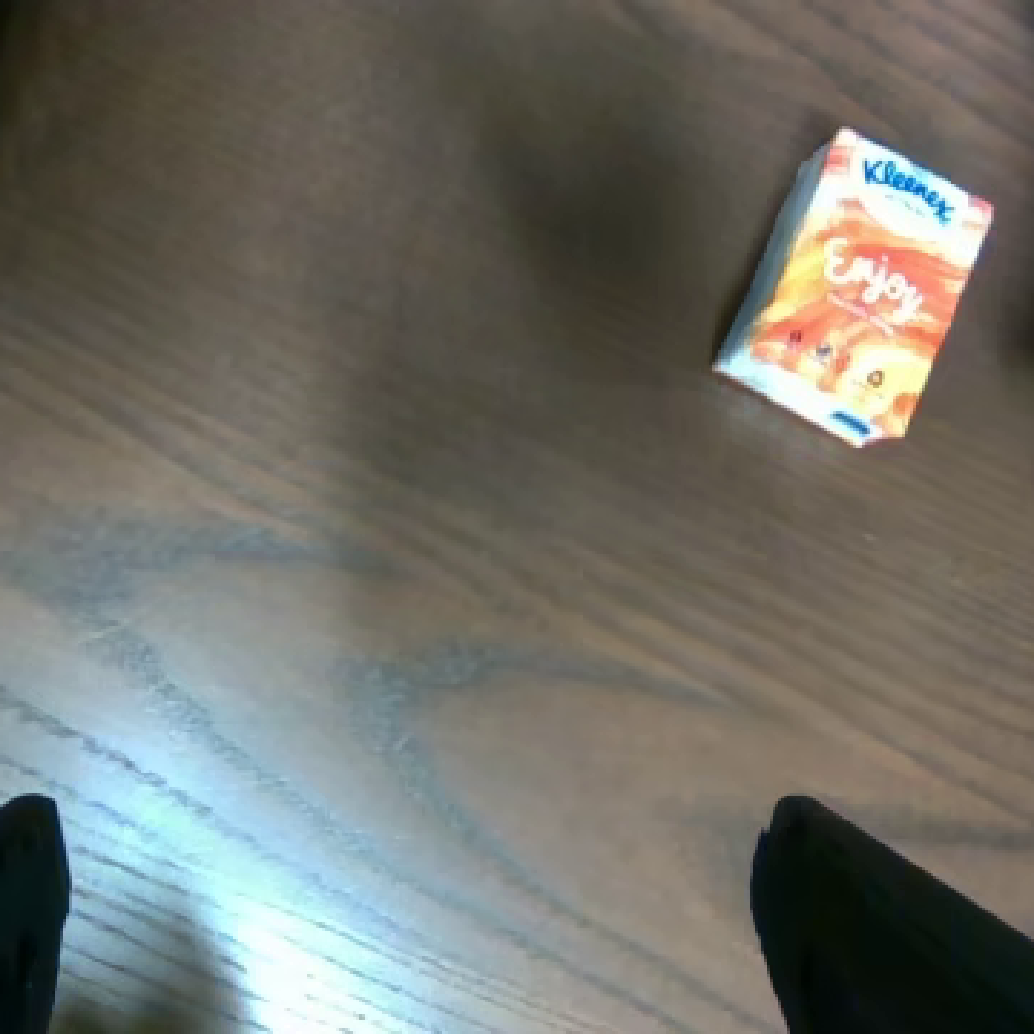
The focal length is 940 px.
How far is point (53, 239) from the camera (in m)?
0.266
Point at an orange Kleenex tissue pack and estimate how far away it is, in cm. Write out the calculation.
Location: (880, 228)
Edges: (803, 416), (912, 163)
Size in pixels = √((912 − 803)² + (416 − 163)²) = 275 px
Physical size ≈ 7.5 cm
Depth = focal length × physical size / size in pixels = 940 × 7.5 / 275 = 25.6 cm
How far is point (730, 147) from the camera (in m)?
0.283
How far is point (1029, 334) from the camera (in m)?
0.285
